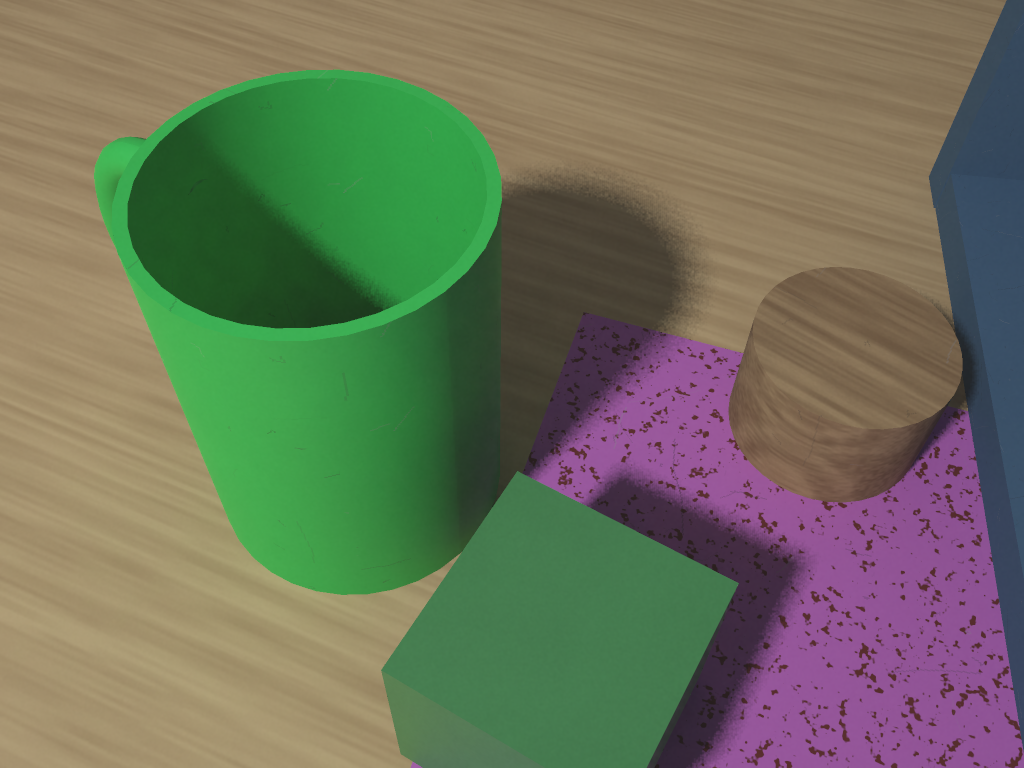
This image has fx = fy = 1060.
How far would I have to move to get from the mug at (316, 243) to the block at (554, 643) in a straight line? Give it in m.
0.124 meters
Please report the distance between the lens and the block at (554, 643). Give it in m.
0.212 meters
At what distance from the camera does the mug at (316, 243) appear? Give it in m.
0.275 meters
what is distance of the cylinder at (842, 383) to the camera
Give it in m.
0.272 meters
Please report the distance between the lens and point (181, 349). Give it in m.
0.204 meters
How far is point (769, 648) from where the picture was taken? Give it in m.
0.268 meters
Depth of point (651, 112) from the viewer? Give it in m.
0.391 meters
